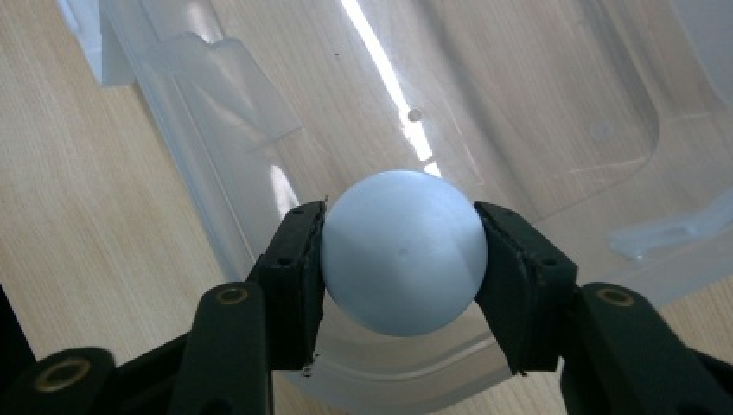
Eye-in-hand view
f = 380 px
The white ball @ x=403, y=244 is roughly 0.038 m across.
